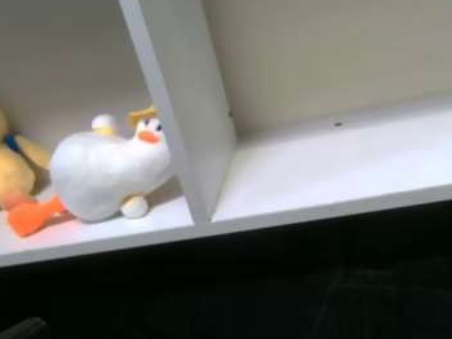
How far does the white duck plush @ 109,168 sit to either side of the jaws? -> Left by 12.2 cm
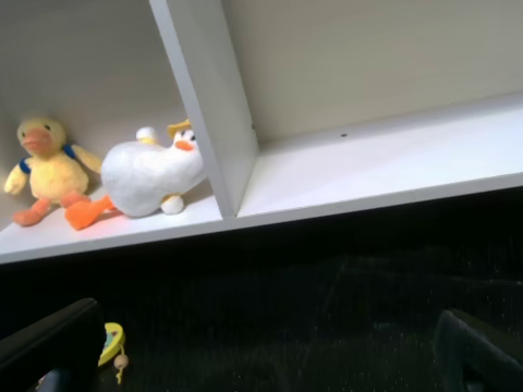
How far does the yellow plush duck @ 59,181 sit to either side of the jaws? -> Left by 26.8 cm
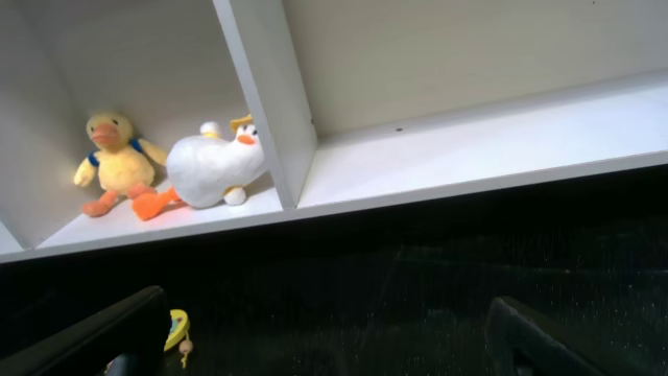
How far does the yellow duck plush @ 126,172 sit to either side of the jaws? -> Left by 26.7 cm
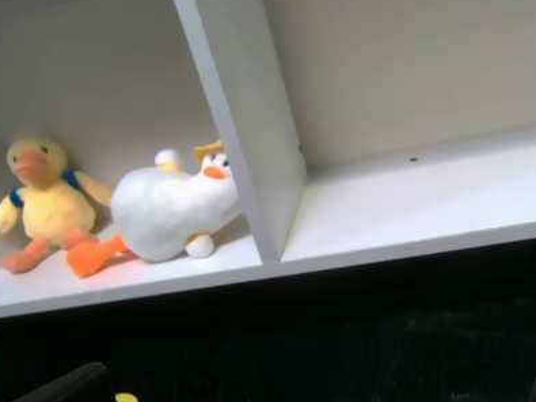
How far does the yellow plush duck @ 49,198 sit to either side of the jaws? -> Left by 27.5 cm
